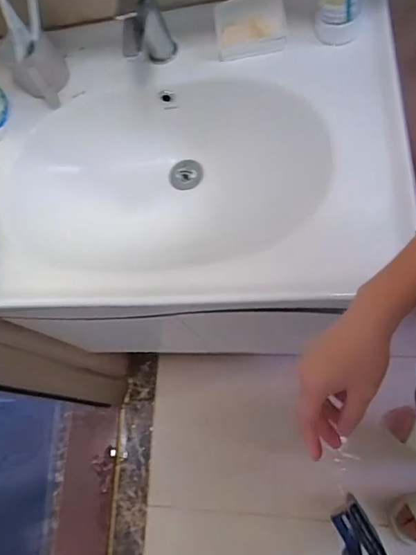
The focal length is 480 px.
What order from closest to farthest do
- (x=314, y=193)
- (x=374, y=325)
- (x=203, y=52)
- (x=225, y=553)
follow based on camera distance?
(x=374, y=325) < (x=203, y=52) < (x=314, y=193) < (x=225, y=553)

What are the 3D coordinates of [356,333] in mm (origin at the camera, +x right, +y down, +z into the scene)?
(129, 47, 423)

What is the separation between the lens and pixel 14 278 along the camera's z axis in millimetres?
667

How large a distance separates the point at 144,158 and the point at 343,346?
0.528m

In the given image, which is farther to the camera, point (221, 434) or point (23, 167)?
point (221, 434)

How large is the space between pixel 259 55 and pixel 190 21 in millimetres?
132

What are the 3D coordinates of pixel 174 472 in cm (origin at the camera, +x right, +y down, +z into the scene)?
(-8.9, 51.0, 131.0)

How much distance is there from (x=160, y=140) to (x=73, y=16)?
25.6 centimetres

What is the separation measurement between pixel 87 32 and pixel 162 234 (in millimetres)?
377

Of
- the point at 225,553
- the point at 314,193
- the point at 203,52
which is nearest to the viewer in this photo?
the point at 203,52

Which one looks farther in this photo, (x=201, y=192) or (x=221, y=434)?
(x=221, y=434)

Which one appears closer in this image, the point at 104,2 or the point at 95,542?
the point at 104,2

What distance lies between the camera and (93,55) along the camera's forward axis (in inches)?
31.18

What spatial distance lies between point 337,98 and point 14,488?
1.307 meters

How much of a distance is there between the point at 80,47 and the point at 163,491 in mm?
1081

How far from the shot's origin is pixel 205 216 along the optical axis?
0.857 m

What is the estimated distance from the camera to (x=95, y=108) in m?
0.755

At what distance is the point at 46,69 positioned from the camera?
74.6cm

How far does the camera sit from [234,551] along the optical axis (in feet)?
4.039

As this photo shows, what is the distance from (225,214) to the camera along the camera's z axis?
860 millimetres

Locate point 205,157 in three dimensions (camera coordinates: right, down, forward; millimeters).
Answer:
(-4, -213, 819)

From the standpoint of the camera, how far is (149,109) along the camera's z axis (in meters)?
0.770

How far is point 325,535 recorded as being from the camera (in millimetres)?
1175
